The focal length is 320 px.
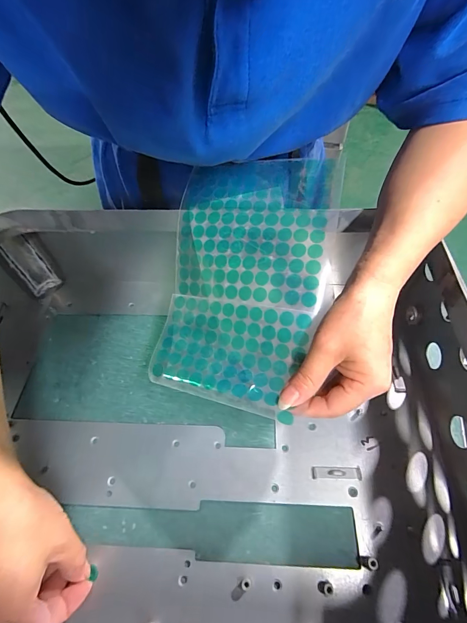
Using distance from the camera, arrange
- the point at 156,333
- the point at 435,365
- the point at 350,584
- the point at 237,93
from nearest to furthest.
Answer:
the point at 237,93 → the point at 350,584 → the point at 435,365 → the point at 156,333

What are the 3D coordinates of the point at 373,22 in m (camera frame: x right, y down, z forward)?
(0.087, -0.179, 0.200)

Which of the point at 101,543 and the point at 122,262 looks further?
the point at 122,262

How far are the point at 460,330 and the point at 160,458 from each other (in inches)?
10.89

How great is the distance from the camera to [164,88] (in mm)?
204

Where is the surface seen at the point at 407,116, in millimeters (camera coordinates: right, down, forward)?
(148, -165, 274)

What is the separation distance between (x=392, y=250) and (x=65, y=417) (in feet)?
1.11

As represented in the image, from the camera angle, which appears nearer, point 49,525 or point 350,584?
point 49,525

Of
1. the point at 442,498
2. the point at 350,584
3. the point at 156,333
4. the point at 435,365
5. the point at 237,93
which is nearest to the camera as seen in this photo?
the point at 237,93

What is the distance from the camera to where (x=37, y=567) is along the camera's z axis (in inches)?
8.09

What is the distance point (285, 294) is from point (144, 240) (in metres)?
0.23

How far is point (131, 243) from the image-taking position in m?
0.41

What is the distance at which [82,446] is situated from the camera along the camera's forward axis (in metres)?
0.31

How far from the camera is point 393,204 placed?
9.81 inches

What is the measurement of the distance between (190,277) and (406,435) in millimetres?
253

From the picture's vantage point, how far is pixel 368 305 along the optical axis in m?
0.22

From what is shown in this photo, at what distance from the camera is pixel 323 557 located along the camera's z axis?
0.26 meters

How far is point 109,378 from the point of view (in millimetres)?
354

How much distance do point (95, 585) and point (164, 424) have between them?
128 mm

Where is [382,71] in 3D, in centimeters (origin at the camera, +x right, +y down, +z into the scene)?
(11.5, -18.4, 24.8)

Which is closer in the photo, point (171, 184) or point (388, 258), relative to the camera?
point (388, 258)

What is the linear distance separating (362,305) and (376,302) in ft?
0.04

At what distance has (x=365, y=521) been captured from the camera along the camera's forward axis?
0.27 m
